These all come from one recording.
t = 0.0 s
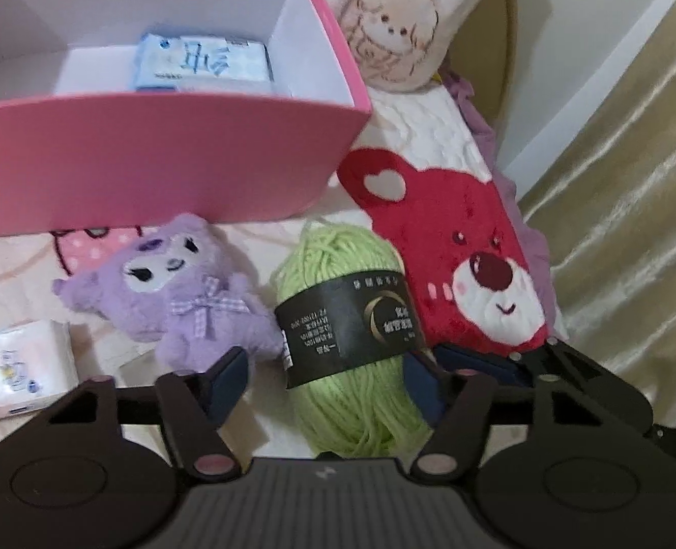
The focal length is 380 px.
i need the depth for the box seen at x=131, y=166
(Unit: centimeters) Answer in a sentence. It's about 16.8 centimeters away.
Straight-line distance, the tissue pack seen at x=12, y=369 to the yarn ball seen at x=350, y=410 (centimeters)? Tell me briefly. 17.5 centimeters or so.
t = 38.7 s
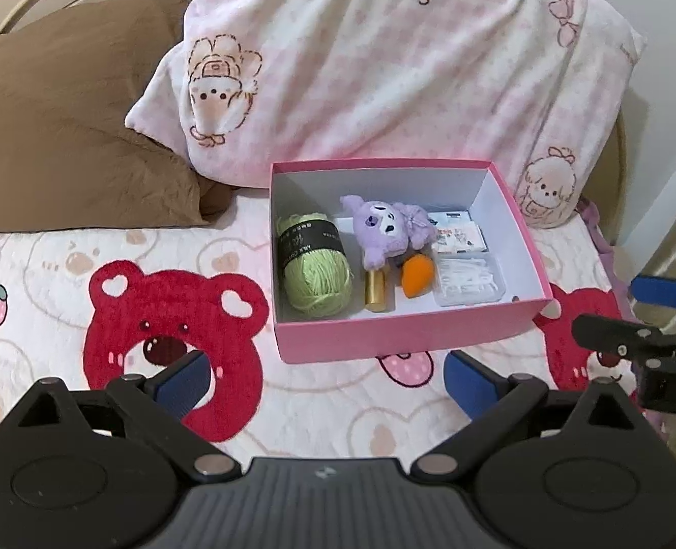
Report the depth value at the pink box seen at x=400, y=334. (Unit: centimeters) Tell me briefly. Around 37.0 centimeters.
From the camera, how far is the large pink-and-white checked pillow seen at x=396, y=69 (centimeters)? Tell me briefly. Maybe 40.7 centimeters.
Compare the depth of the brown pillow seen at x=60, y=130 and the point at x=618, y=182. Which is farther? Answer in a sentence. The point at x=618, y=182 is farther.
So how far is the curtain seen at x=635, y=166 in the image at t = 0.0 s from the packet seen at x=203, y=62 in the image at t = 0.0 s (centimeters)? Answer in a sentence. It's about 62.8 centimeters.
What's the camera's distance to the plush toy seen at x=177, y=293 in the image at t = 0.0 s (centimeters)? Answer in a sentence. It's about 17.1 centimeters away.
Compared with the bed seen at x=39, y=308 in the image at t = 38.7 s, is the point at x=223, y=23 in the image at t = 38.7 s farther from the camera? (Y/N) N
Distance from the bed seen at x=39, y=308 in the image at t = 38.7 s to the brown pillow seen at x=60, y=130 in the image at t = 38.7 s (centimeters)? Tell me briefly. About 24.9 centimeters.
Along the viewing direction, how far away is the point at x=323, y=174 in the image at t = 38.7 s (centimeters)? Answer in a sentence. The point at x=323, y=174 in the image at t = 38.7 s sits about 44.7 centimeters away.
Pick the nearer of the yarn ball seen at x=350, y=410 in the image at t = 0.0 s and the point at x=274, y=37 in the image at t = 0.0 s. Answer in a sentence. Pretty sure it's the yarn ball seen at x=350, y=410 in the image at t = 0.0 s.
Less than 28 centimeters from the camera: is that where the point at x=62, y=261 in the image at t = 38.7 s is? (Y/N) N
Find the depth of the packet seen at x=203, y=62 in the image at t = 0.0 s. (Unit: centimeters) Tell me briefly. 27.4 centimeters, roughly.
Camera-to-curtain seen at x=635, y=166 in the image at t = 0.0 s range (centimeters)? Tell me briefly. 45.8 centimeters, roughly.
